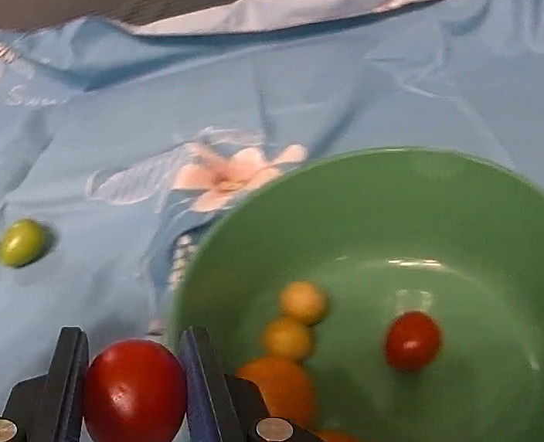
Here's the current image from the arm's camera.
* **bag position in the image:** Not in view.
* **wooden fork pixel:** Wooden fork not found.
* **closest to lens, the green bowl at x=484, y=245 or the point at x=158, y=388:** The point at x=158, y=388.
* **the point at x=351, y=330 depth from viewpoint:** 0.267 meters.
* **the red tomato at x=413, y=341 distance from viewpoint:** 0.234 meters.
